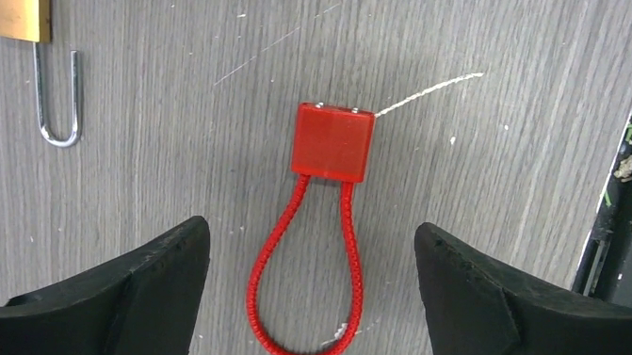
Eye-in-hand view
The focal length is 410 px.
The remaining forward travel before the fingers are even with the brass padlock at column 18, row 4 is 110 millimetres.
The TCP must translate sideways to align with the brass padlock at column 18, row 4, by 143 millimetres to the left.
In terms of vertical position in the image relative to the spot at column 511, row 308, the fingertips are further up.
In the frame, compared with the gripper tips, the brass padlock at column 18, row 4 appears higher.
